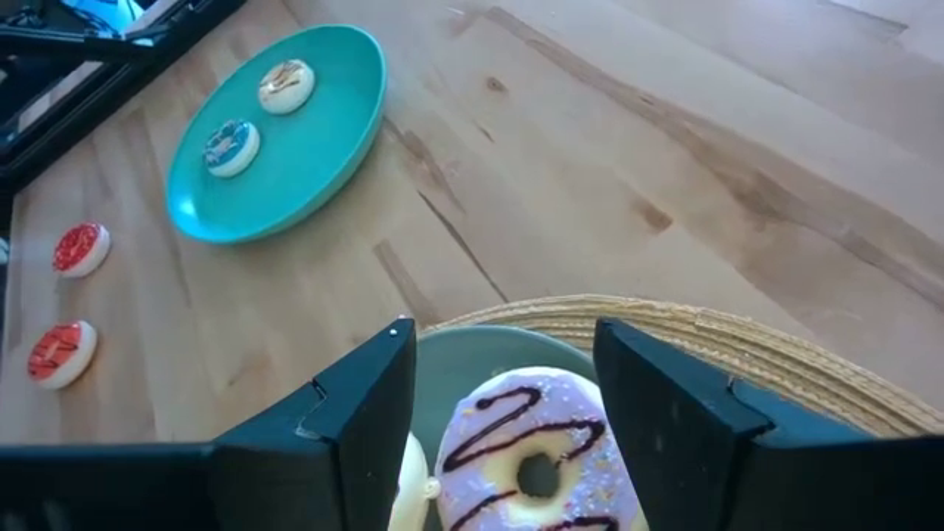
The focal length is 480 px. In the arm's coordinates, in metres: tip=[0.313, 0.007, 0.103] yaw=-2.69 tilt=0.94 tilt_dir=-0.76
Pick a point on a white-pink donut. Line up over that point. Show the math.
White-pink donut: at (533, 413)
Where the gripper would land: (596, 413)
Error right in the picture ≈ -0.023 m
Error up in the picture ≈ 0.001 m
Picture right, in the arm's axes = (cos(yaw), sin(yaw)) = (cos(-2.69), sin(-2.69)) = (-0.900, -0.436)
Picture up, in the arm's axes = (-sin(yaw), cos(yaw)) = (0.436, -0.900)
Move = error right · picture right + error up · picture up = -0.023 · (-0.900, -0.436) + 0.001 · (0.436, -0.900) = (0.021, 0.009) m
Target = tip + move = (0.313, 0.007) + (0.021, 0.009) = (0.334, 0.016) m
Distance to move = √(0.021² + 0.009²) = 0.023 m
Lined up before moving (within 0.02 m)? 0.023 ≥ 0.02, so no
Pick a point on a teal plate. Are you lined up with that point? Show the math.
Teal plate: at (227, 211)
Where the gripper would land: (596, 413)
Error right in the picture ≈ -0.256 m
Error up in the picture ≈ 0.170 m
Picture right, in the arm's axes = (cos(yaw), sin(yaw)) = (cos(-2.69), sin(-2.69)) = (-0.900, -0.436)
Picture up, in the arm's axes = (-sin(yaw), cos(yaw)) = (0.436, -0.900)
Move = error right · picture right + error up · picture up = -0.256 · (-0.900, -0.436) + 0.170 · (0.436, -0.900) = (0.305, -0.041) m
Target = tip + move = (0.313, 0.007) + (0.305, -0.041) = (0.618, -0.034) m
Distance to move = √(0.305² + (-0.041)²) = 0.308 m
Lined up (within 0.02 m)? 0.308 ≥ 0.02, so no
